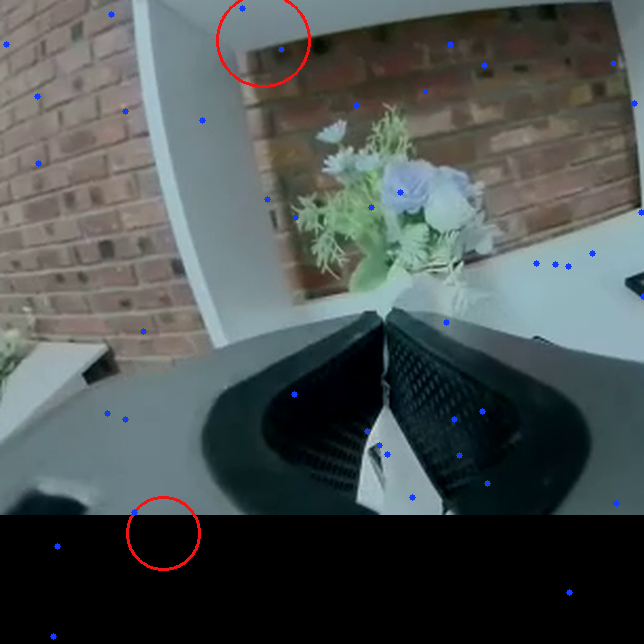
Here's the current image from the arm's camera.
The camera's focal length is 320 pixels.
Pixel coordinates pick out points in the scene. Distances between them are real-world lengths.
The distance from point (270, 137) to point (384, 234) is fifteen inches.
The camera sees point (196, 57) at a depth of twelve inches.
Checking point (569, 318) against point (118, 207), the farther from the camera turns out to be point (118, 207).
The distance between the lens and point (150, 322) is twenty-eight inches.
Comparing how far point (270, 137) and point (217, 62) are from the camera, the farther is point (270, 137).
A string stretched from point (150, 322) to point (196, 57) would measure twenty-three inches.
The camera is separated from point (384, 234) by nine inches.
